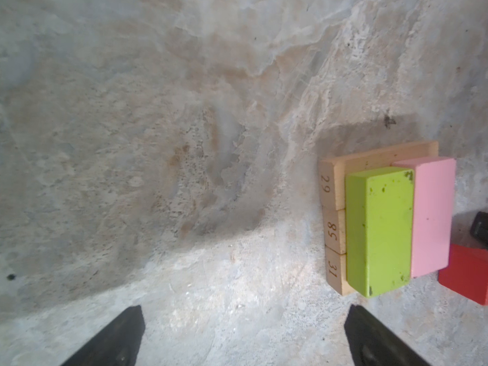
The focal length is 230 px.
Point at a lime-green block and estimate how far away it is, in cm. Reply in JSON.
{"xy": [379, 190], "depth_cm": 11.2}
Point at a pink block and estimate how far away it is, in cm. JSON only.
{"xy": [434, 169], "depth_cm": 12.0}
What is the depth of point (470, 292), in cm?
15.9
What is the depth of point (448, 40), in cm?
14.4
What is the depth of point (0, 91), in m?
0.086
